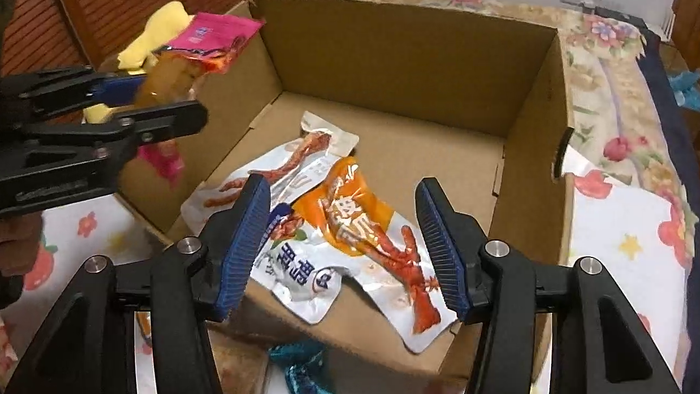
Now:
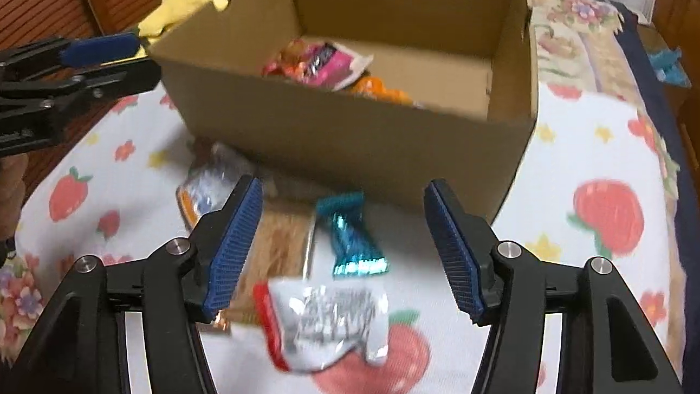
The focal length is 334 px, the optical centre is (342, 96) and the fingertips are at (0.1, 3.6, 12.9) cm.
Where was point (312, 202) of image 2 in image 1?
[265, 347]
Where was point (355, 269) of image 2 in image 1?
out of view
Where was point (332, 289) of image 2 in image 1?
out of view
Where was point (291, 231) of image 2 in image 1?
[241, 373]
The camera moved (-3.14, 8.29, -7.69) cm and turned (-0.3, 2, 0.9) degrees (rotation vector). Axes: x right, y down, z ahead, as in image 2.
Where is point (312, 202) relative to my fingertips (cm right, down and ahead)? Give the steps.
Match in image 1: (265, 347)
Lens distortion: too large to triangulate
Estimated depth ≈ 24.9 cm
Right of the camera ≈ -2.3 cm
Down from the camera ≈ 8.3 cm
From the fingertips = (right, down, depth) - fingertips = (-2.3, 8.3, 24.9) - (0.1, 3.6, 12.9) = (-2.4, 4.7, 12.0) cm
Between the fingers? no
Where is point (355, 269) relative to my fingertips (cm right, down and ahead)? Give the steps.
Match in image 1: out of view, so can't triangulate
Estimated depth ≈ 21.6 cm
Right of the camera ≈ 0.9 cm
Down from the camera ≈ 12.4 cm
From the fingertips = (right, down, depth) - fingertips = (0.9, 12.4, 21.6) - (0.1, 3.6, 12.9) = (0.8, 8.8, 8.7) cm
Between the fingers? no
